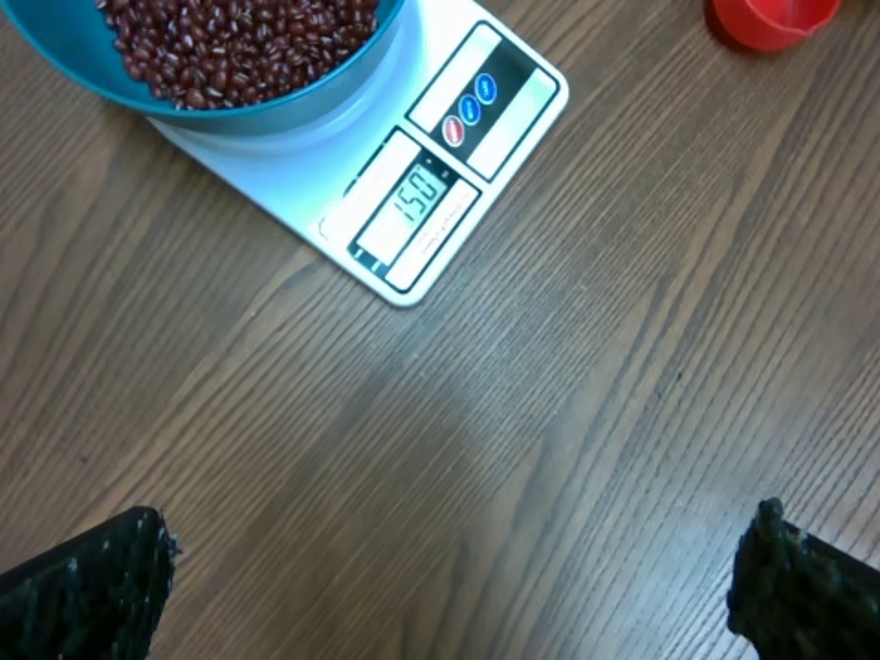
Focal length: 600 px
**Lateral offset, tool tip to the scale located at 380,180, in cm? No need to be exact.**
left 4

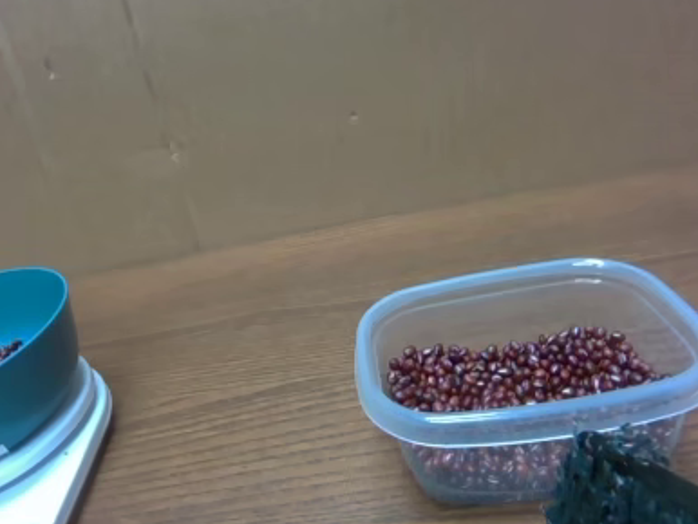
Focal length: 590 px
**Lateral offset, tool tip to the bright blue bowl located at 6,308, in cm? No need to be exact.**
left 21

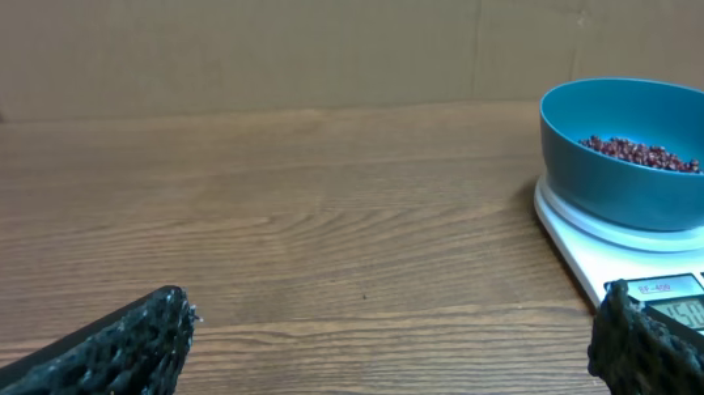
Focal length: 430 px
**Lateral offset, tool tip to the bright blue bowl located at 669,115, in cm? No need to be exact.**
right 25

